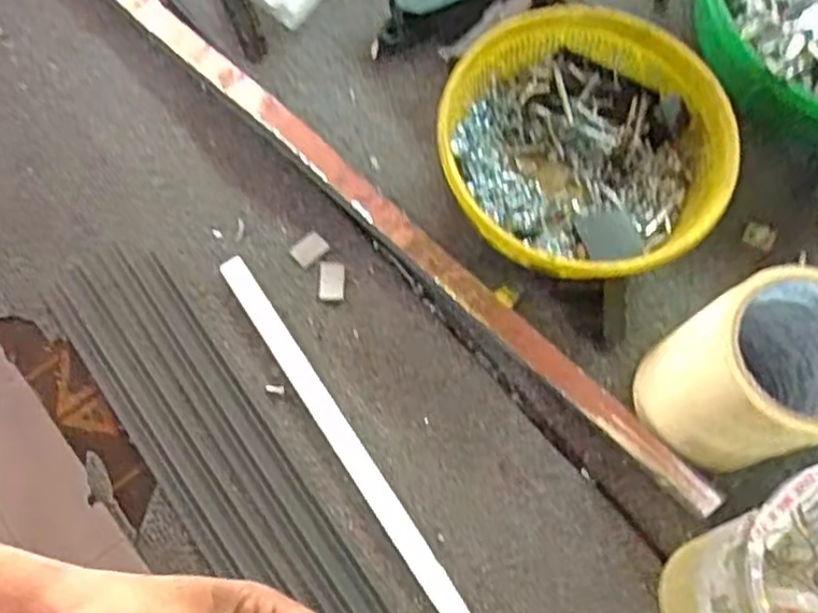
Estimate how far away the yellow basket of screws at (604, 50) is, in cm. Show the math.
Edge pixels: (435, 142), (741, 144)
Physical span ≈ 20.6 cm
Span in pixels = sqrt((741 - 435)^2 + (144 - 142)^2) = 306 px
Focal length ≈ 780 px
Depth = focal length * physical span / span in pixels = 780 * 20.6 / 306 = 52.5 cm
